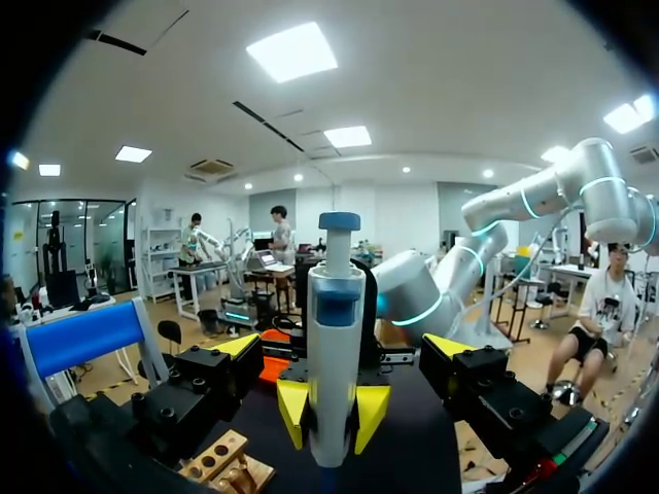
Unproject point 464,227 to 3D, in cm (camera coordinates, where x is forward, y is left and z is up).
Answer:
(473.7, -308.8, 71.9)

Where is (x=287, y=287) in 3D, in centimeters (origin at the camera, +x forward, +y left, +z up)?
(302.5, 73.3, -43.4)

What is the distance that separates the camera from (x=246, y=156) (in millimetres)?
3309

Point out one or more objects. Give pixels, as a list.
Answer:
- pipette (336,360)

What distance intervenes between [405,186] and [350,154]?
1.978 meters

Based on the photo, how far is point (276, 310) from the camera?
295.2cm

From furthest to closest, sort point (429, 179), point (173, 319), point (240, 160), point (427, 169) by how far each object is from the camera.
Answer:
1. point (429, 179)
2. point (427, 169)
3. point (240, 160)
4. point (173, 319)

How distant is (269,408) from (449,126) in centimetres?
325.4

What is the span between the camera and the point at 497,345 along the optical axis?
1.617 metres

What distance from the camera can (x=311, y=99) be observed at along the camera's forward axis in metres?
1.873

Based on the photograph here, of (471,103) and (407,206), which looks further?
(407,206)

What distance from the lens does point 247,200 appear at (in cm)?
603.2

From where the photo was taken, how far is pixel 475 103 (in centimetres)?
160.8

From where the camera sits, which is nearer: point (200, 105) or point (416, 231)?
point (200, 105)

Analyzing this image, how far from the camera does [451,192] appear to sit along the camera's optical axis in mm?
4760

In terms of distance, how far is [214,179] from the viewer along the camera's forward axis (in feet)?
13.835

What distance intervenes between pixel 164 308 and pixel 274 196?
4.096 meters

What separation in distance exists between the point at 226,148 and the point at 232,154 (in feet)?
1.002
